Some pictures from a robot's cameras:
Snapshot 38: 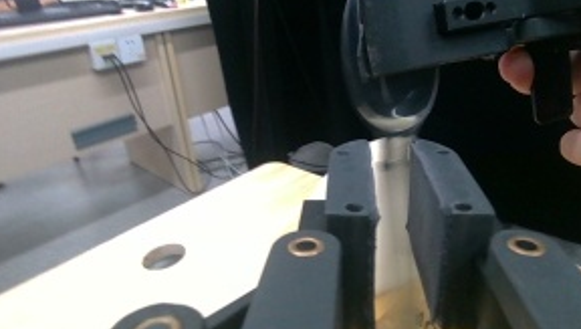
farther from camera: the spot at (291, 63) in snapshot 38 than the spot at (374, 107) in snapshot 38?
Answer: Yes.
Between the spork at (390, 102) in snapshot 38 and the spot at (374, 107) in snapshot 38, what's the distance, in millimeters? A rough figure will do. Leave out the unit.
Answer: 4
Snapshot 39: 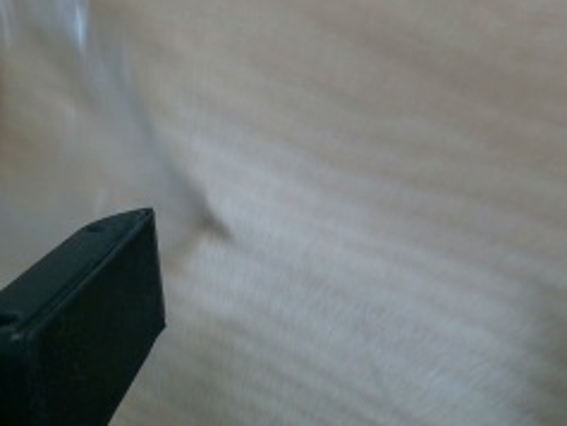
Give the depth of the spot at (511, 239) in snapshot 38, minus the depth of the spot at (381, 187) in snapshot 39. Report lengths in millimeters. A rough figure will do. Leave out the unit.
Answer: -57
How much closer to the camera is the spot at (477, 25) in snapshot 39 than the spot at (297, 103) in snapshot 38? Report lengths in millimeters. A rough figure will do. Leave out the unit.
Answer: 1469
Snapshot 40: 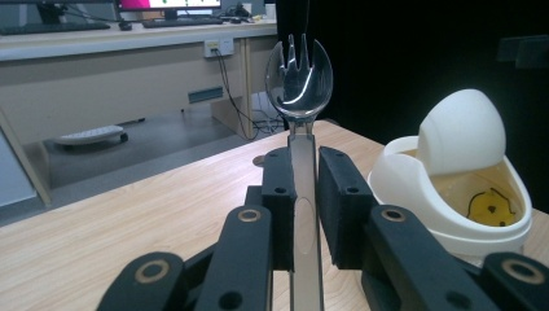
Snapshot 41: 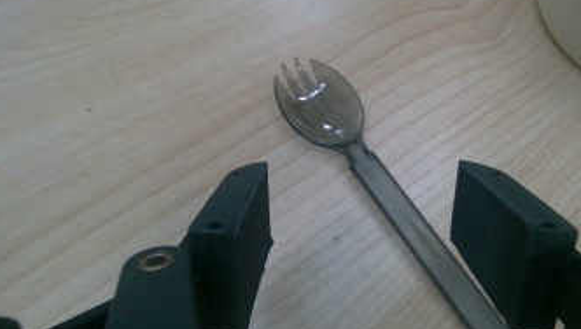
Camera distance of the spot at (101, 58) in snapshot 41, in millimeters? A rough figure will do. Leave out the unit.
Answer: 184
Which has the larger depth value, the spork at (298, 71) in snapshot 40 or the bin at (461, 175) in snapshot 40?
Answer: bin
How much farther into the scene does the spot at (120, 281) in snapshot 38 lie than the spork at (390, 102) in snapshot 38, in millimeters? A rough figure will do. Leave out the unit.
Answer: 386
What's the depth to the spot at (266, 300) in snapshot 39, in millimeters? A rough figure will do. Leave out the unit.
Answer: 124
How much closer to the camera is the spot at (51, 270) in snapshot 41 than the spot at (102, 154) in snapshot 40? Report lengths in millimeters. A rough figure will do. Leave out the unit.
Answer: 1587
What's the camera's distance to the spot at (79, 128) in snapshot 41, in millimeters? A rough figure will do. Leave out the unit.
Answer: 165
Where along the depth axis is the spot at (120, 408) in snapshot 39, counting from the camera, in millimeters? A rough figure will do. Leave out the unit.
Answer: 119
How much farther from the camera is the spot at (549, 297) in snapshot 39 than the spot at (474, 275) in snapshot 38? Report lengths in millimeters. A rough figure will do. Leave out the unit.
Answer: 36
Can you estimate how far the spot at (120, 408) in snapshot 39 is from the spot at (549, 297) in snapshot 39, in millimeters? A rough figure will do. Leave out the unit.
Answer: 97
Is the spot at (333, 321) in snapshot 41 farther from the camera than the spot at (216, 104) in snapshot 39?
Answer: No.
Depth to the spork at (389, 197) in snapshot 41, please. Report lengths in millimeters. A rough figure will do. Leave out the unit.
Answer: 139
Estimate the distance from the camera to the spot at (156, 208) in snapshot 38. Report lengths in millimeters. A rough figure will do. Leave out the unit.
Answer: 1754
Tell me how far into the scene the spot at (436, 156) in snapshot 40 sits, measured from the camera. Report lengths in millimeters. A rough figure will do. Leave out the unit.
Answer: 225
